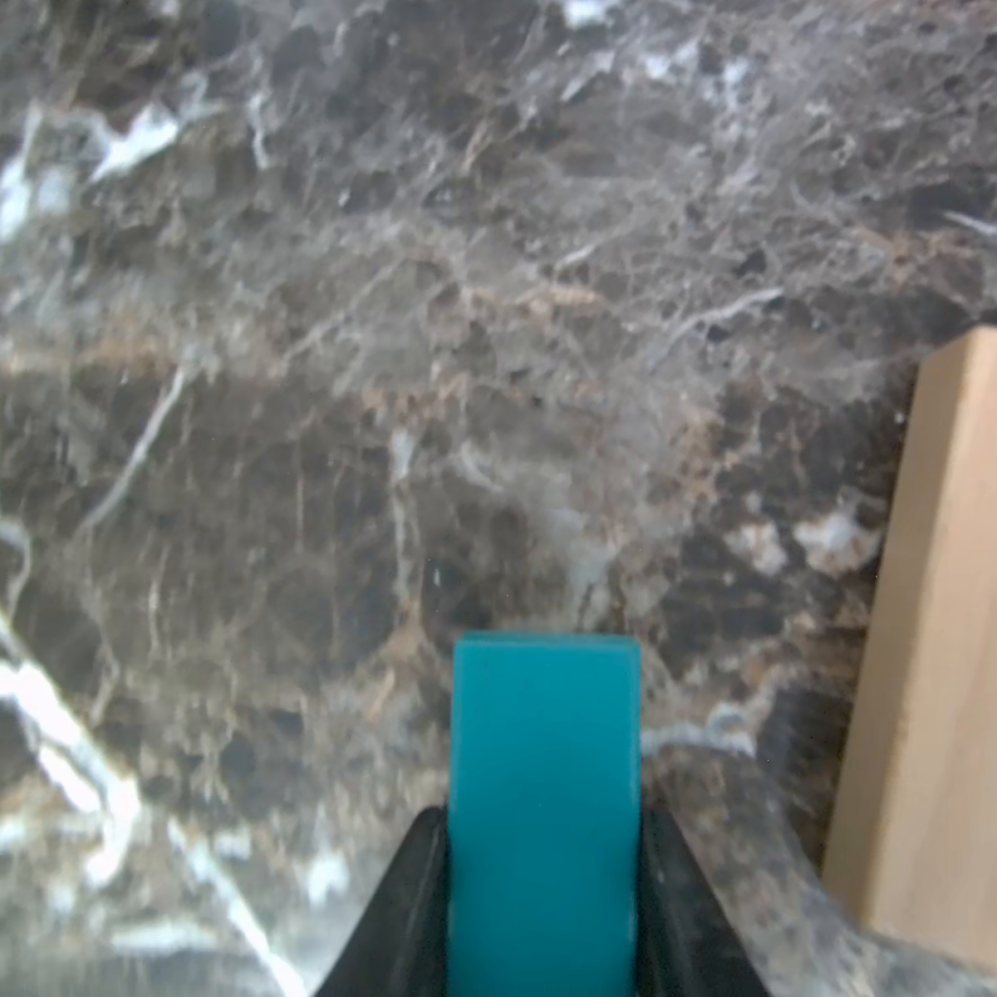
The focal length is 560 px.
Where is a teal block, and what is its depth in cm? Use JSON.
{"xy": [547, 694], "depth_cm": 8.2}
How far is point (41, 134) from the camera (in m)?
0.12
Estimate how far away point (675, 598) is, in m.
0.10
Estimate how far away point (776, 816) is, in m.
0.10
